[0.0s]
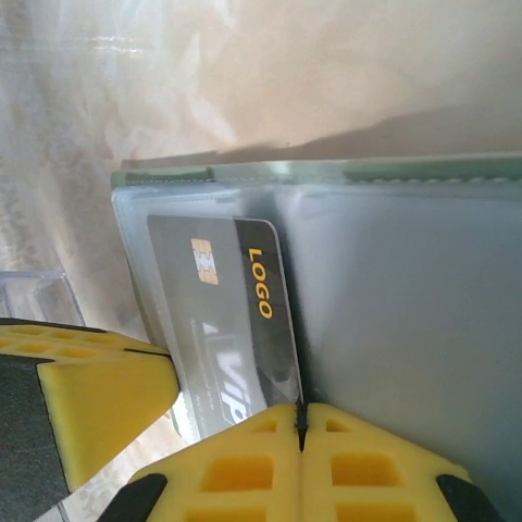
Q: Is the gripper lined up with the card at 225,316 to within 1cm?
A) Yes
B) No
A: B
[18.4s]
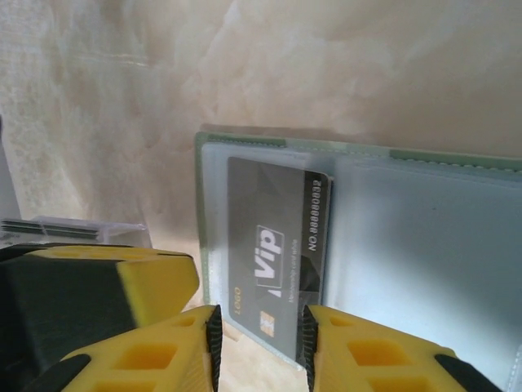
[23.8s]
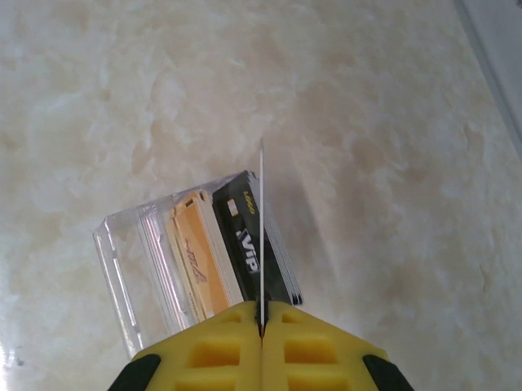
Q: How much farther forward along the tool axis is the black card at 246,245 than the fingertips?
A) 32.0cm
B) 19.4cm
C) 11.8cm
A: C
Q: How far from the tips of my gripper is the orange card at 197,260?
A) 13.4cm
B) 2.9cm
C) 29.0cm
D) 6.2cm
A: A
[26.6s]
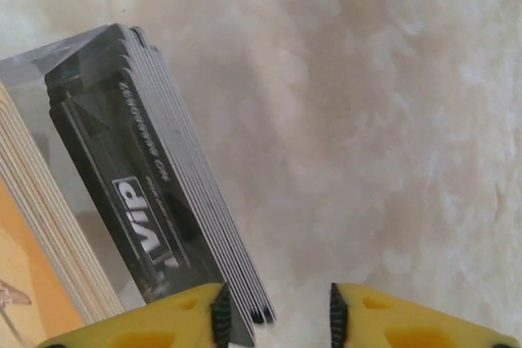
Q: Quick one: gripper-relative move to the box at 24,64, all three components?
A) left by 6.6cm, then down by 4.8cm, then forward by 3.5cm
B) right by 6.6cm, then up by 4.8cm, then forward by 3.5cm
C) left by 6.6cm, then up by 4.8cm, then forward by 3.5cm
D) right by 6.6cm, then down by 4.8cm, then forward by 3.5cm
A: C
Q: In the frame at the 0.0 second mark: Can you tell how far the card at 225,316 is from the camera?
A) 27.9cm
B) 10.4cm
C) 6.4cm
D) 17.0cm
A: B
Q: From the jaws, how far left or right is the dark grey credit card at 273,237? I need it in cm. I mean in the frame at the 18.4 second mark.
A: Right by 0.5cm
